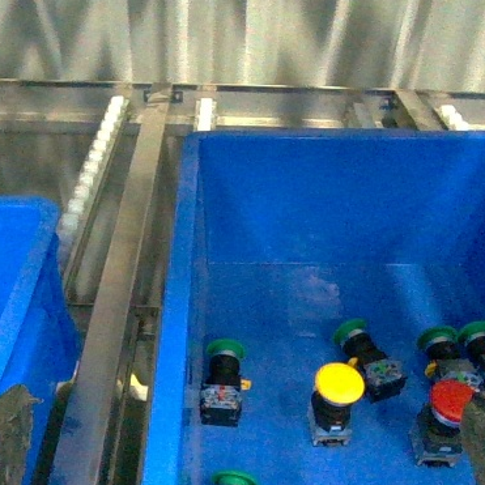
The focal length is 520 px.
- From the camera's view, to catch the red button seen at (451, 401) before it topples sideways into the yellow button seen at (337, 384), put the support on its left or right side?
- left
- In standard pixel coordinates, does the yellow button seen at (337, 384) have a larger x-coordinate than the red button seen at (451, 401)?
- no
